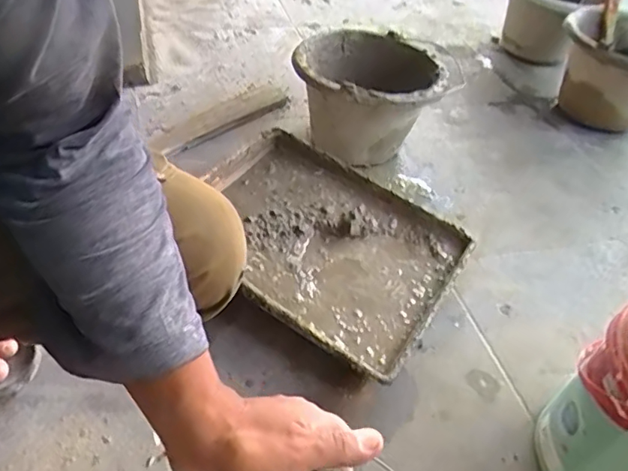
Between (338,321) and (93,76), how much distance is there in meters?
0.430

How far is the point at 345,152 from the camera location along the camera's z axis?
85.6cm

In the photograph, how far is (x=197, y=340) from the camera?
13.15 inches

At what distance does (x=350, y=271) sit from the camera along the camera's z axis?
709 mm

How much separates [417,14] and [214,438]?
1324 mm

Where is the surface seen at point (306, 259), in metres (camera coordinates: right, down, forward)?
(-0.011, 0.032, 0.708)

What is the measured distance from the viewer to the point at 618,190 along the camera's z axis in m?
0.925

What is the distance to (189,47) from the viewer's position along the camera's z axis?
1.167 meters

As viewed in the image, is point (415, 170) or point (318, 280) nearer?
point (318, 280)

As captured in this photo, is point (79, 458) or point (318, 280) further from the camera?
point (318, 280)

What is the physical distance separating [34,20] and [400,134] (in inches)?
26.66

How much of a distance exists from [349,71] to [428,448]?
27.70 inches

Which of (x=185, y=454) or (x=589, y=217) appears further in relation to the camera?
(x=589, y=217)

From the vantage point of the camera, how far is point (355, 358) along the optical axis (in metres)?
0.594

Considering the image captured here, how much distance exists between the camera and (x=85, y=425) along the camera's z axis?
1.801 feet

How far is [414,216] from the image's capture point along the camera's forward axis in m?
0.770

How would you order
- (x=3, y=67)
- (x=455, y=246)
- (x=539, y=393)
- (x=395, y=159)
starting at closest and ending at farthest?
1. (x=3, y=67)
2. (x=539, y=393)
3. (x=455, y=246)
4. (x=395, y=159)

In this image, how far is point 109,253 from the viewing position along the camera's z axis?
320mm

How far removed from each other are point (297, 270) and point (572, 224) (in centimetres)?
47.1

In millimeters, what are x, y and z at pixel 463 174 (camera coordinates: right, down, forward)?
(265, -109, 963)

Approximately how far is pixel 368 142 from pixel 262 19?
682 mm

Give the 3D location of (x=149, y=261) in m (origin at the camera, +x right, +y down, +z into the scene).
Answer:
(-0.106, 0.017, 0.335)

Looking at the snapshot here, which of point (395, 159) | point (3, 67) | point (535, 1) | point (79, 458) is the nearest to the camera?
point (3, 67)
